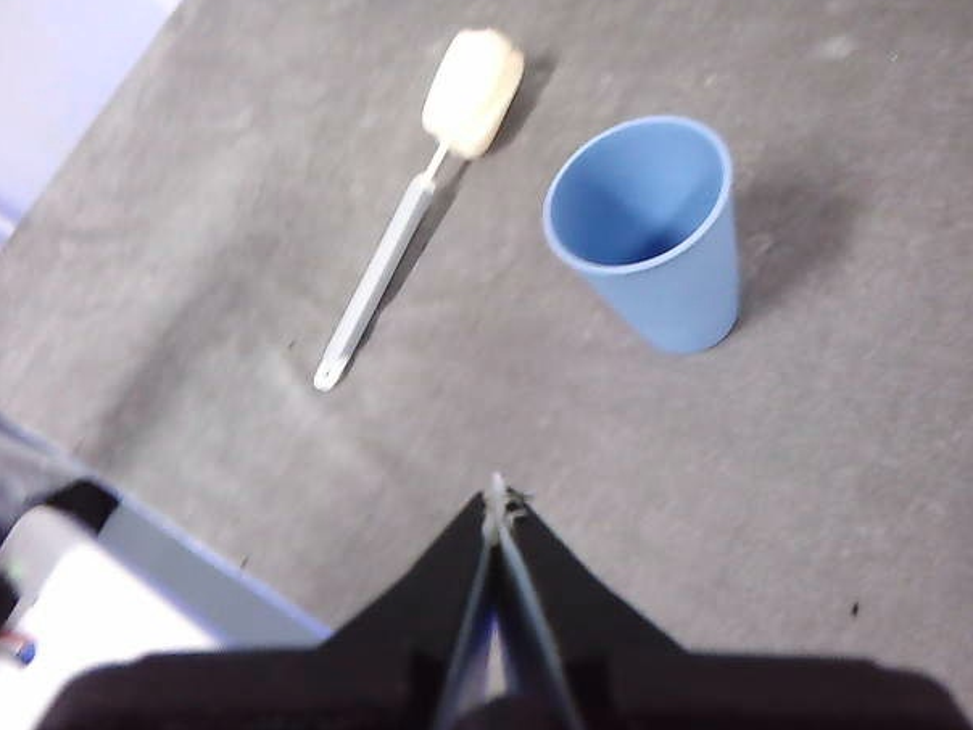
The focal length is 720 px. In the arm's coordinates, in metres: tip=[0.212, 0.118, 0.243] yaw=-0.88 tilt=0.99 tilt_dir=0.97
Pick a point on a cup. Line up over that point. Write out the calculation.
Cup: at (650, 229)
Spot straight below the gripper: (703, 697)
Offset right in the image ≈ 0.013 m (measured parallel to the ground, though from here the point appears left of the landing spot)
Offset up in the image ≈ 0.219 m
Image right, in the arm's axes = (cos(yaw), sin(yaw)) = (cos(-0.88), sin(-0.88)) = (0.637, -0.771)
Image up, in the arm's axes = (-sin(yaw), cos(yaw)) = (0.771, 0.637)
Move = offset right * image right + offset up * image up = 0.013 * (0.637, -0.771) + 0.219 * (0.771, 0.637) = (0.177, 0.129) m
Target = tip + move = (0.212, 0.118) + (0.177, 0.129) = (0.389, 0.247) m
Length of the move = sqrt(0.177^2 + 0.129^2) = 0.219 m
Lined up to begin with (within 0.02 m)? 0.219 >= 0.02, so no
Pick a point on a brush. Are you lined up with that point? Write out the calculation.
Brush: at (413, 211)
Spot straight below the gripper: (703, 697)
Offset right in the image ≈ -0.149 m
Offset up in the image ≈ 0.314 m
Image right, in the arm's axes = (cos(yaw), sin(yaw)) = (cos(-0.88), sin(-0.88)) = (0.637, -0.771)
Image up, in the arm's axes = (-sin(yaw), cos(yaw)) = (0.771, 0.637)
Move = offset right * image right + offset up * image up = -0.149 * (0.637, -0.771) + 0.314 * (0.771, 0.637) = (0.147, 0.315) m
Target = tip + move = (0.212, 0.118) + (0.147, 0.315) = (0.359, 0.433) m
Length of the move = sqrt(0.147^2 + 0.315^2) = 0.348 m
Lined up (within 0.02 m)? 0.348 >= 0.02, so no
